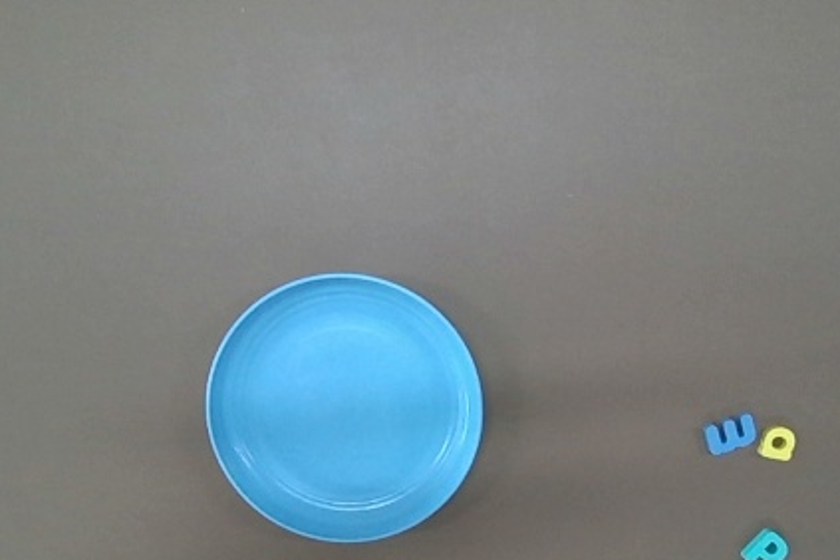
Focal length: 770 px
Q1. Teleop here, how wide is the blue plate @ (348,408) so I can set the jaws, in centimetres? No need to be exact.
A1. Approximately 20 centimetres.

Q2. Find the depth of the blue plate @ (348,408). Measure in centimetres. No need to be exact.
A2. Approximately 57 centimetres.

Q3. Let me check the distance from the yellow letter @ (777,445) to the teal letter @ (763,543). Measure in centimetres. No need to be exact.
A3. Approximately 8 centimetres.

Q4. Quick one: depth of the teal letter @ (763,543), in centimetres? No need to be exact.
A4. Approximately 60 centimetres.

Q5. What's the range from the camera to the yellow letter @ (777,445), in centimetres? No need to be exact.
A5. Approximately 59 centimetres.

